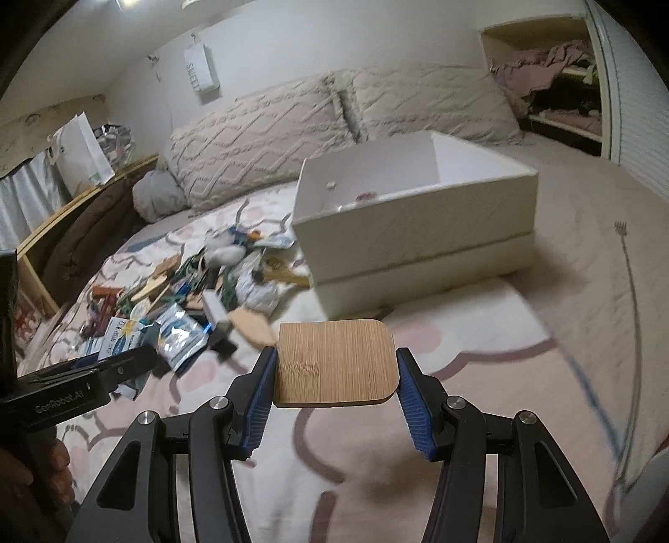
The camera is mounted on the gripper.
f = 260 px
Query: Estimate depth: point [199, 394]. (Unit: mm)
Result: Around 228 millimetres.
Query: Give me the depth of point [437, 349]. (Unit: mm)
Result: Around 205 millimetres.
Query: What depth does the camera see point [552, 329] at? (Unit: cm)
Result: Around 18.8 centimetres.
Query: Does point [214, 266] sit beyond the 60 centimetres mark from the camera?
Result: No.
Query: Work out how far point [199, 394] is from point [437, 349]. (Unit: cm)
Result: Around 23.9 centimetres.
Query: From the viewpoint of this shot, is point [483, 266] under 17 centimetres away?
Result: No.
